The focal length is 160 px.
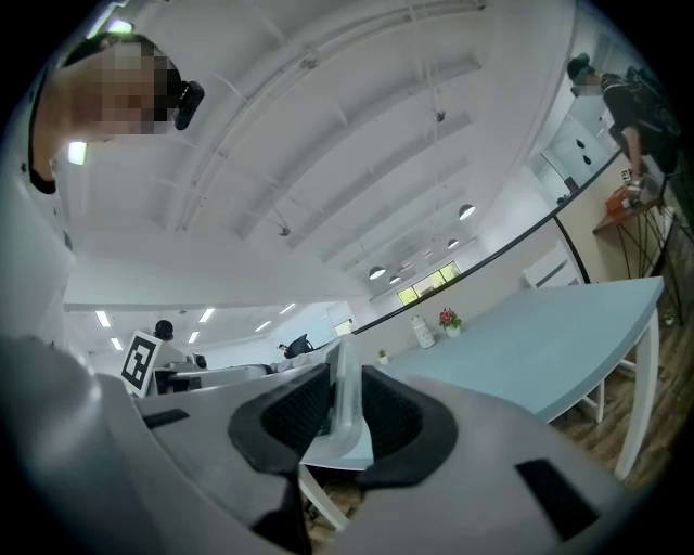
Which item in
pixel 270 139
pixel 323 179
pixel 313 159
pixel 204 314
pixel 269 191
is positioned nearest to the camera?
pixel 270 139

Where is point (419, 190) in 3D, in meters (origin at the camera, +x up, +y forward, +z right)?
(2.577, 3.955, 1.996)

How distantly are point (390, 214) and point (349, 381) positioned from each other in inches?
187.89

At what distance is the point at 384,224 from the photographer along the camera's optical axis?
4666mm

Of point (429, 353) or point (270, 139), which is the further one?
point (270, 139)

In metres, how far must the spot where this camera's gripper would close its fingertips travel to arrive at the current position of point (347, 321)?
5.72

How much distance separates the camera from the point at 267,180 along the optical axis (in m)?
2.16

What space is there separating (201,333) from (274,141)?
5621 mm

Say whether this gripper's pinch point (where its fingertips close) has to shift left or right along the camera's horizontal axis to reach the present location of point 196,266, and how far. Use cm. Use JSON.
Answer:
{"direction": "left", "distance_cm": 226.2}

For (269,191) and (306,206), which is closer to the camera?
(269,191)

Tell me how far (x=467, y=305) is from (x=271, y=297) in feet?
10.24

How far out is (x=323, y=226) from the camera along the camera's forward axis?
3.77 metres

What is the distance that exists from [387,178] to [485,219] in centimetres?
415.9

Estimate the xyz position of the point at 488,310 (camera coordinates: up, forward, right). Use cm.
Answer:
(-15.2, 74.6, 79.5)

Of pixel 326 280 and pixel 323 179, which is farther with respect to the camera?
pixel 326 280

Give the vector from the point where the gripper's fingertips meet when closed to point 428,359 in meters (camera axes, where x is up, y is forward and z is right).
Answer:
(-0.282, 0.535, 0.368)

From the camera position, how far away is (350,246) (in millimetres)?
4876

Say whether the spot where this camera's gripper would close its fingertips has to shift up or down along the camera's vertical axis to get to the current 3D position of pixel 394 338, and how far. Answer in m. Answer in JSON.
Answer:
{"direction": "down", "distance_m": 0.301}

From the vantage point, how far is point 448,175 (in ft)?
11.79

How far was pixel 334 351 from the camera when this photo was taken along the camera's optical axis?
12.3cm

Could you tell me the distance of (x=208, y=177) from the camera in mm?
1466

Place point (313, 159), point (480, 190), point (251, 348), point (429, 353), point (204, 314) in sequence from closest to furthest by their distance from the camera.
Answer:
point (429, 353) → point (313, 159) → point (204, 314) → point (480, 190) → point (251, 348)

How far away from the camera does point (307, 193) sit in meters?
2.91

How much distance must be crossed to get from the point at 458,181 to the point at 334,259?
4505 millimetres

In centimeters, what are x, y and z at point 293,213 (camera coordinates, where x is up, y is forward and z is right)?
(144.4, 311.6, -109.4)

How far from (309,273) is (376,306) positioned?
3296 mm

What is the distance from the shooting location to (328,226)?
3876 millimetres
